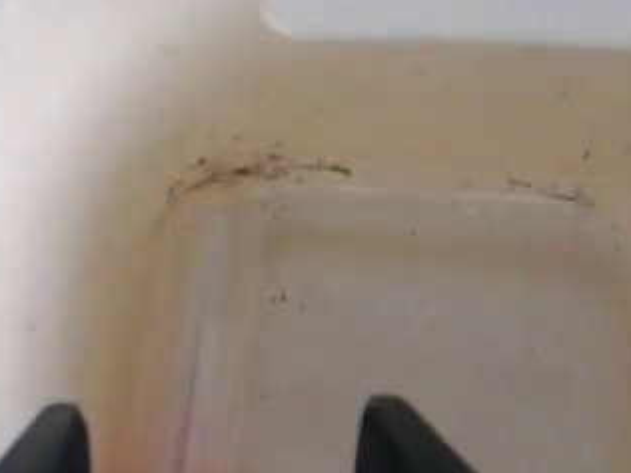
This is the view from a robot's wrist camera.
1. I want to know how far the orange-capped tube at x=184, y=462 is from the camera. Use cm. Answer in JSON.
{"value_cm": 26.2}
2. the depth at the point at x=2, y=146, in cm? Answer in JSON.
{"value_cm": 16.2}
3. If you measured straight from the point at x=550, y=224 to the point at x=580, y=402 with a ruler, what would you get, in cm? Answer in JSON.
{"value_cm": 4.7}
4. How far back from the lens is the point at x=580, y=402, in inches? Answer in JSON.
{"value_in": 10.3}
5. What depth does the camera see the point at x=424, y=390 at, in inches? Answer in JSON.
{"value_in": 10.4}
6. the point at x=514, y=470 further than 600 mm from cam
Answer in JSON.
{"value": false}
